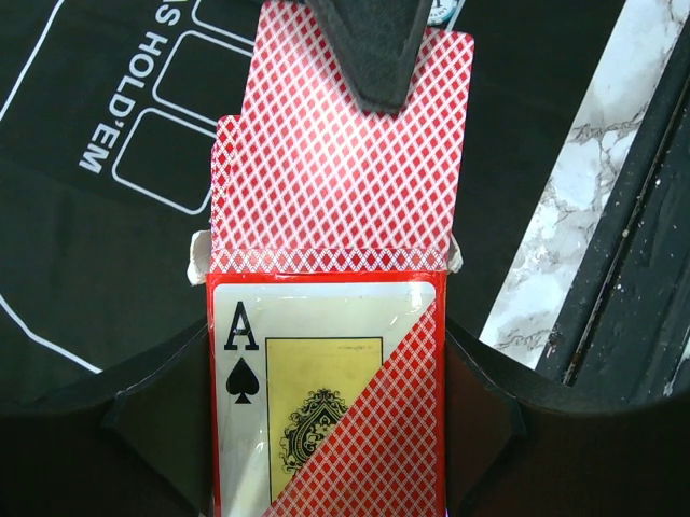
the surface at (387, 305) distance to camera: 0.110 m.
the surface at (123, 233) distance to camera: 0.360 m.
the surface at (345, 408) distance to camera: 0.111 m.
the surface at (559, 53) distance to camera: 0.342 m.
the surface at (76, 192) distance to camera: 0.368 m.
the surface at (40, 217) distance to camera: 0.369 m.
